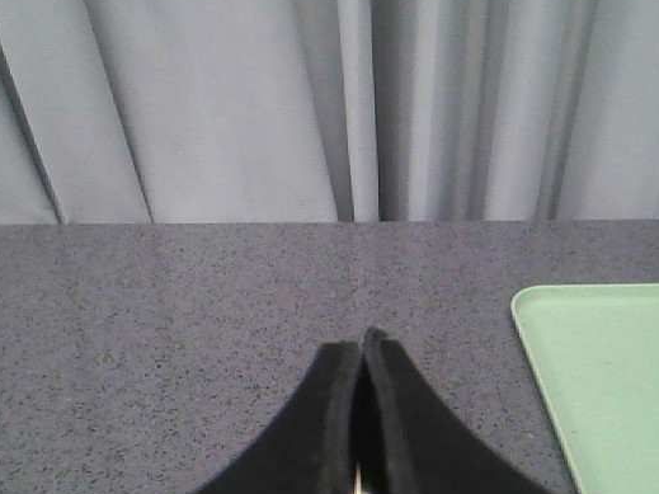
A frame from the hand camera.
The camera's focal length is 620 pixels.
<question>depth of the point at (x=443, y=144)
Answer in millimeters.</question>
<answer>about 629 millimeters</answer>
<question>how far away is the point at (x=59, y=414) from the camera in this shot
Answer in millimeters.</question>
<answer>about 435 millimeters</answer>
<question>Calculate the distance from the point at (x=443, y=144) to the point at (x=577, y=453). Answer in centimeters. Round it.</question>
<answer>about 34 centimeters</answer>
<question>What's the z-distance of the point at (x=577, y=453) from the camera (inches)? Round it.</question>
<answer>about 15 inches</answer>
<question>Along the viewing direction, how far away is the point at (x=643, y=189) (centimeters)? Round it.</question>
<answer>about 63 centimeters</answer>
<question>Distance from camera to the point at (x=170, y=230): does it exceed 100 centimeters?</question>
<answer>no</answer>
